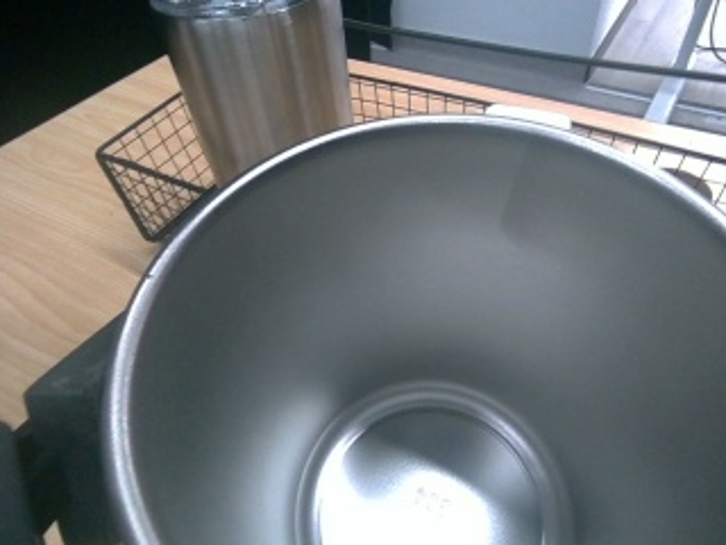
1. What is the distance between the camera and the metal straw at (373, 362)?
I can't spot any metal straw.
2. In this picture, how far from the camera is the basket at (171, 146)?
around 451 millimetres
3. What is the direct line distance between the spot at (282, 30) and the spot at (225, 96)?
around 42 millimetres
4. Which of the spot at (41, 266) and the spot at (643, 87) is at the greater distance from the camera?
the spot at (643, 87)
